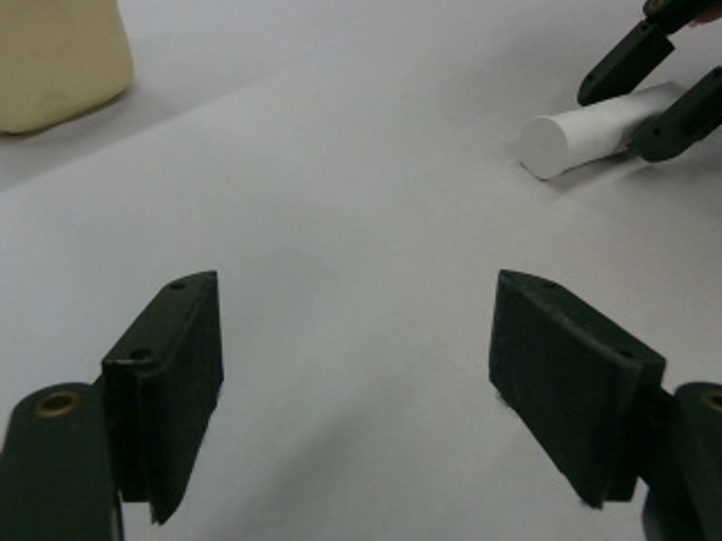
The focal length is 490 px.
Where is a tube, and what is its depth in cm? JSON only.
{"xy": [585, 130], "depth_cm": 20.8}
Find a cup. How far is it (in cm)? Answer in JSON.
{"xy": [12, 57], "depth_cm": 20.7}
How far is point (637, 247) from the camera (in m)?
0.194
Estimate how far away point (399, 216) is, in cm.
20.5
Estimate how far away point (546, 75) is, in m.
0.284
